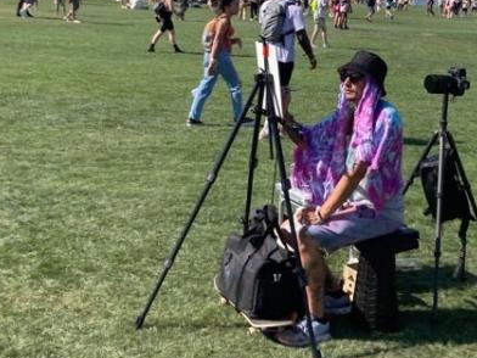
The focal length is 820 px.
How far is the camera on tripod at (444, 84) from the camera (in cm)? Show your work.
Opposite edges: (423, 87), (469, 80)
Real span ≈ 27.1 cm
Span in the image = √((469 - 423)² + (87 - 80)²) = 47 px
Depth = focal length × real span / span in the image = 820 × 27.1 / 47 = 472.8 cm
